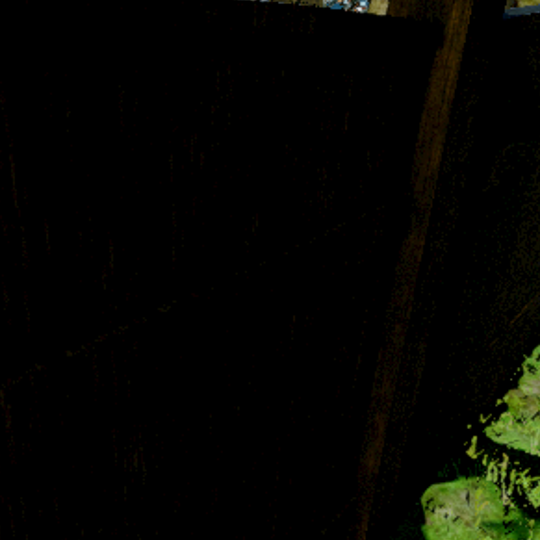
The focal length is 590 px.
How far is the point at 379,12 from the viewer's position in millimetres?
13838

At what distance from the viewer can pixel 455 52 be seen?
1.29 metres

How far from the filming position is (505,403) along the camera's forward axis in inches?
132

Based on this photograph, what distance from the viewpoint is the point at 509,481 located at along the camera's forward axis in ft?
9.32

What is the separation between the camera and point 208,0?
0.75m

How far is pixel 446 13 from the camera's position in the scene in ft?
4.17
